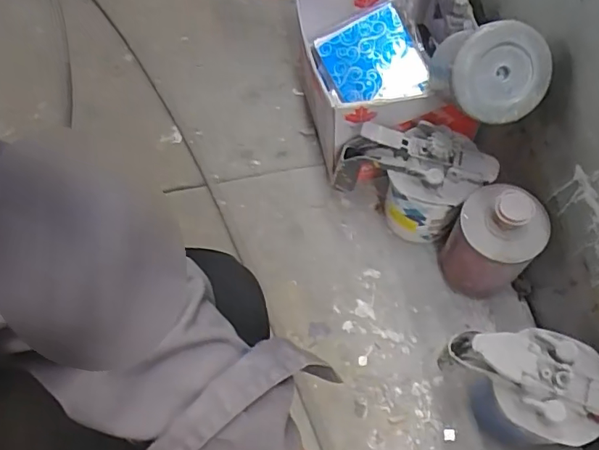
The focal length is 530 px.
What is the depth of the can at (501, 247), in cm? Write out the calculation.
Opposite edges: (533, 195), (447, 285)
Real span ≈ 15.4 cm
Apparent span = sqrt((533 - 447)^2 + (285 - 195)^2) = 124 px
Depth = focal length * real span / apparent span = 530 * 15.4 / 124 = 65.8 cm
